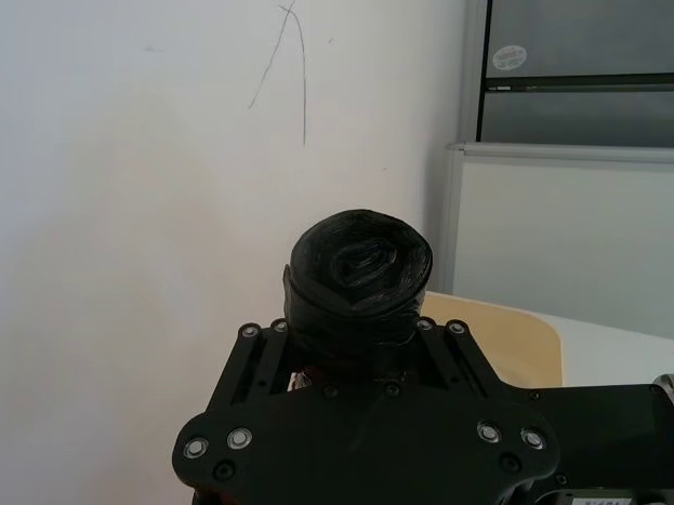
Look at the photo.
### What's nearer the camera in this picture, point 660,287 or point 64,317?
point 64,317

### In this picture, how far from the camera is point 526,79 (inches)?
33.4 inches

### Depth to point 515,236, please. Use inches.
28.8 inches

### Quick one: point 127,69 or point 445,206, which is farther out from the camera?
point 445,206

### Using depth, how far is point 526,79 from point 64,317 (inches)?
35.4 inches

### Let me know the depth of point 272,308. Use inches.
15.8 inches

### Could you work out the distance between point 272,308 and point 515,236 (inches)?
19.8 inches

